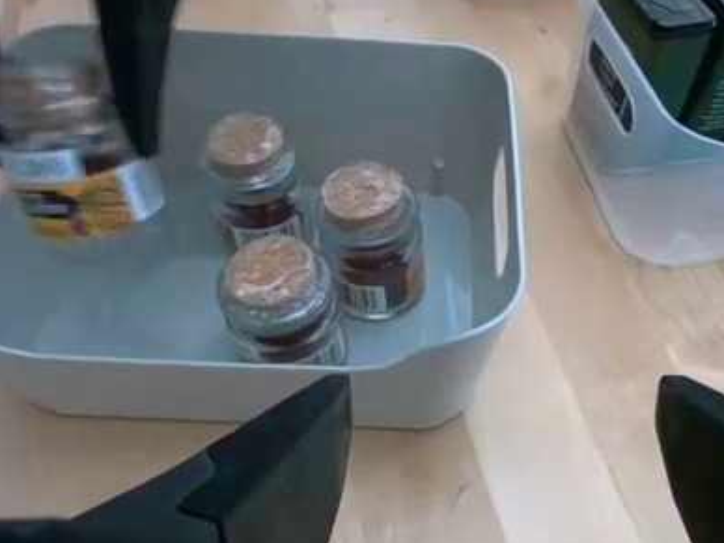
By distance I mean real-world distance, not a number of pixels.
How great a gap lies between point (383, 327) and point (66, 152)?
0.131 metres

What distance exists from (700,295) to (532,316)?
0.081 meters

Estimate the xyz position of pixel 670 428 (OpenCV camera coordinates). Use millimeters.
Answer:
(50, 26, 92)

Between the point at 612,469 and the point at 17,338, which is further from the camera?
the point at 17,338

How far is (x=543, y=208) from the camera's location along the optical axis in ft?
0.973

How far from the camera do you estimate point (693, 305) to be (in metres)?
0.256

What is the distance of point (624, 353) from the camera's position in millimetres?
245

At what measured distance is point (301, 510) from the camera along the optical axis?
0.080m

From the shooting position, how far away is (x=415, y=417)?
0.219 metres

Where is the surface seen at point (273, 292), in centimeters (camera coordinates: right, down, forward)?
(-2.8, 0.7, 20.3)

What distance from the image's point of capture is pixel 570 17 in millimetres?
396

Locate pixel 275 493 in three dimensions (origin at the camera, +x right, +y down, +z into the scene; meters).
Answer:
(-0.010, 0.026, 0.072)

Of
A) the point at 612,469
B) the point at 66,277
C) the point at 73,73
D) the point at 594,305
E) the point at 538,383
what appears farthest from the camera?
the point at 66,277

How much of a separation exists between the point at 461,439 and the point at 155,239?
170 millimetres

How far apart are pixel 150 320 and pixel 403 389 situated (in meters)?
0.128

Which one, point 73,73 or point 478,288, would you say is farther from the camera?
point 478,288

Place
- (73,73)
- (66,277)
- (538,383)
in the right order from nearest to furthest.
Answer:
1. (73,73)
2. (538,383)
3. (66,277)

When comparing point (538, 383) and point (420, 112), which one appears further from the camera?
point (420, 112)

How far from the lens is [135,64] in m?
0.186

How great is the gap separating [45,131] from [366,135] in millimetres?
139

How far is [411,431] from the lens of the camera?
0.759 feet

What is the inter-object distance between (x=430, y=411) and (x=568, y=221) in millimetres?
133

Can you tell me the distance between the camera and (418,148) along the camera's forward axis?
0.936 feet
